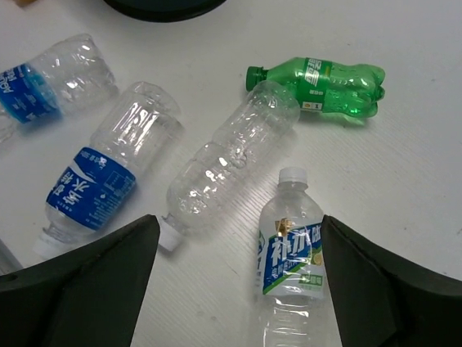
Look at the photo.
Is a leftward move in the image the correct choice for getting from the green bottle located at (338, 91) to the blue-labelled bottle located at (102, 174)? Yes.
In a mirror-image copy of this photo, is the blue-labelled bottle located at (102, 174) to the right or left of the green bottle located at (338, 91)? Right.
